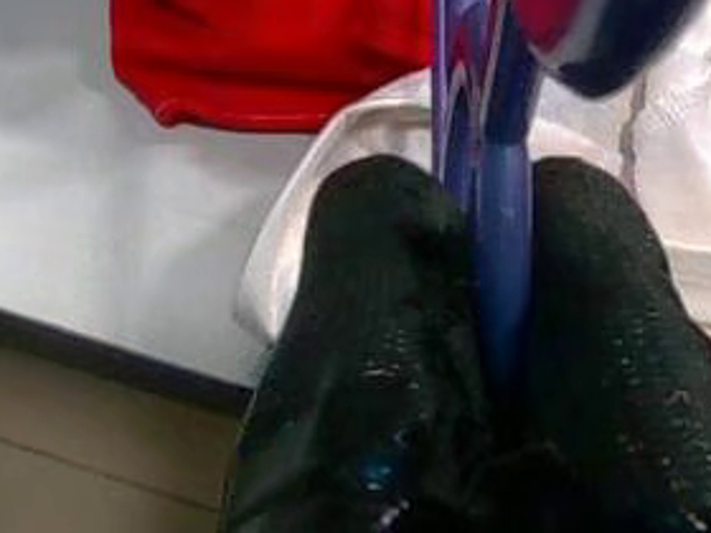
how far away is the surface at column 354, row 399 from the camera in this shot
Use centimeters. 6.3 centimeters
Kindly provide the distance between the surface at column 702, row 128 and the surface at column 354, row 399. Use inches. 8.3 inches
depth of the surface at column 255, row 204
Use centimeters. 26.4 centimeters
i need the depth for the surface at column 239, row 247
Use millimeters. 257 millimeters
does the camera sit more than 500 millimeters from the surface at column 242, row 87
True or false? false
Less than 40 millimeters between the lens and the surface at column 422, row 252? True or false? false
